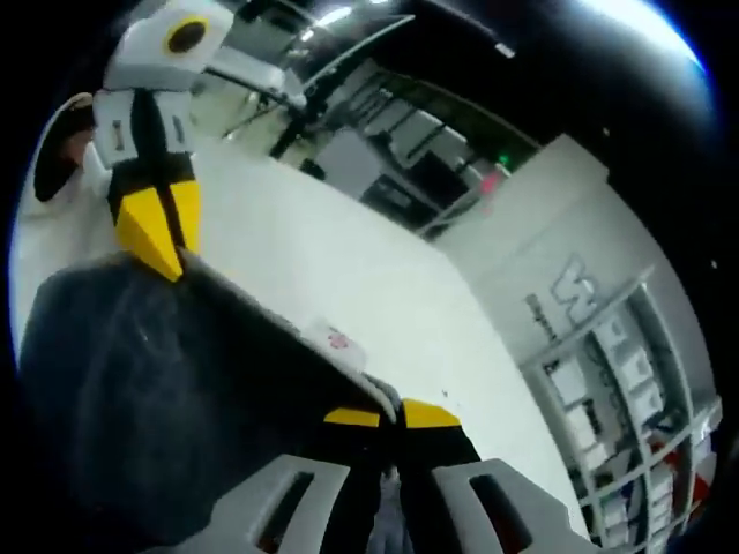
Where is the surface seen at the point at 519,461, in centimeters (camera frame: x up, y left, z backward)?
(-34.9, -26.9, -34.6)

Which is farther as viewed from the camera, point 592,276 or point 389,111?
point 389,111

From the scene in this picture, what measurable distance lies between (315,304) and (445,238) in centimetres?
249.9

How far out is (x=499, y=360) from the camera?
630 millimetres

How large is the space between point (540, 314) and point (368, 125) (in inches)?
184.84

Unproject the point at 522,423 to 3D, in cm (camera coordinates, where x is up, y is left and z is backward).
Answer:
(-34.1, -34.5, -47.8)

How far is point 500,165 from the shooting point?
2893 mm

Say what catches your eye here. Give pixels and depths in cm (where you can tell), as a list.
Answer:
- small white label (336, 337): 24.8 cm
- towel (173, 392)
- table (346, 277): 33.4 cm

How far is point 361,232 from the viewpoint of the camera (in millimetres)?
472

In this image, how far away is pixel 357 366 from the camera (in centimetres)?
24.1

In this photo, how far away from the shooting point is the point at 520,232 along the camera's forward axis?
6.958 feet

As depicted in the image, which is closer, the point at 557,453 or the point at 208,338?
the point at 208,338

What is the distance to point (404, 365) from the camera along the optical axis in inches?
11.88

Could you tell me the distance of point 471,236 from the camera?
94.88 inches

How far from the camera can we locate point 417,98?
3.715 metres

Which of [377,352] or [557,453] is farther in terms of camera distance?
[557,453]

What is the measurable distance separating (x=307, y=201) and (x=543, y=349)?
8.050ft

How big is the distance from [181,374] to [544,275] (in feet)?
8.538
